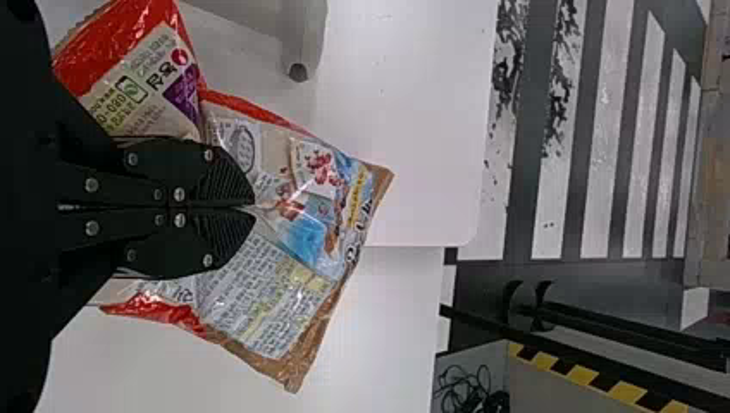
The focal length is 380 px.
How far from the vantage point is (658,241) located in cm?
403.4

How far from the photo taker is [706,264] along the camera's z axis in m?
4.901

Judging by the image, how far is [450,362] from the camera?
1.783m

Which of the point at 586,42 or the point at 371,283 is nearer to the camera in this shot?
the point at 371,283

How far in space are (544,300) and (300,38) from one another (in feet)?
7.907

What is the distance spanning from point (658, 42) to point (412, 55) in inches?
171.22

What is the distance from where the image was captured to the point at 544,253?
92.34 inches

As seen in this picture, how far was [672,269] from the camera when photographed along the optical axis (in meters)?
4.493

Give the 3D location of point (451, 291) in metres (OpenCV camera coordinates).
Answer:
(0.381, 0.409, 1.758)

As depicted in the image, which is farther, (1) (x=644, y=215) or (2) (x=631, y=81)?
(1) (x=644, y=215)

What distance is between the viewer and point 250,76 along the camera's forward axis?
33.5 cm

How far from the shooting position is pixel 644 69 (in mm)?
3347

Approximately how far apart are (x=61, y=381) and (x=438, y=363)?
5.403 ft

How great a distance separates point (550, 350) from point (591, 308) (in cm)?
208.0

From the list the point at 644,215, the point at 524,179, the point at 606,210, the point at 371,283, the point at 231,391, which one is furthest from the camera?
the point at 644,215

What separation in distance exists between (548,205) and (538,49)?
93.3cm

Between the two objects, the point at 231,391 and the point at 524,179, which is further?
the point at 524,179

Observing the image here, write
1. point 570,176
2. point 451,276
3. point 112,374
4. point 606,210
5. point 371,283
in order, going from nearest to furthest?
point 112,374
point 371,283
point 451,276
point 570,176
point 606,210

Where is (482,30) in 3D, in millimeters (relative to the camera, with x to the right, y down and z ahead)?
(165, -258, 547)

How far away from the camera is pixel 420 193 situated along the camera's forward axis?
0.485 metres

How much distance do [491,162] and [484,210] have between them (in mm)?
248

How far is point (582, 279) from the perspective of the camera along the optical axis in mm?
2766

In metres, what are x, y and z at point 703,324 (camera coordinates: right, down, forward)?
(5.341, 1.923, 5.963)
